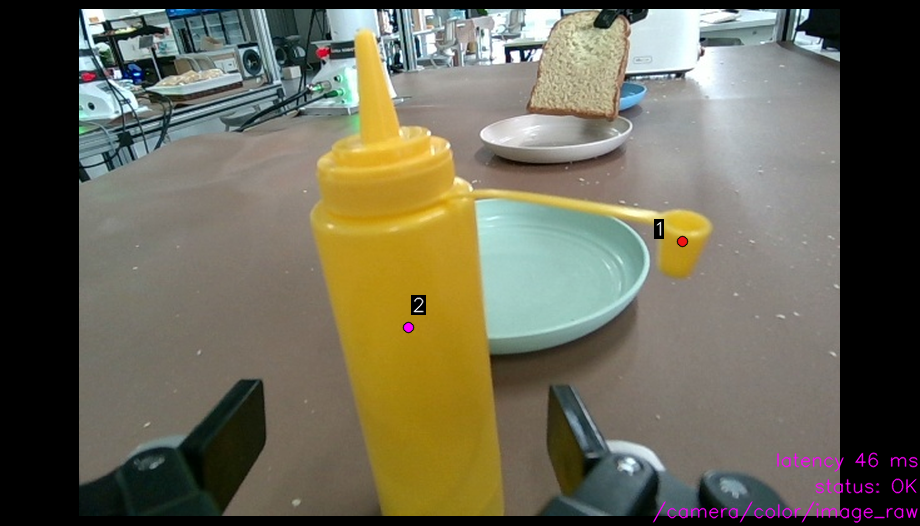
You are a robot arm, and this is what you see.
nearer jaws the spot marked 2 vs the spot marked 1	the spot marked 2
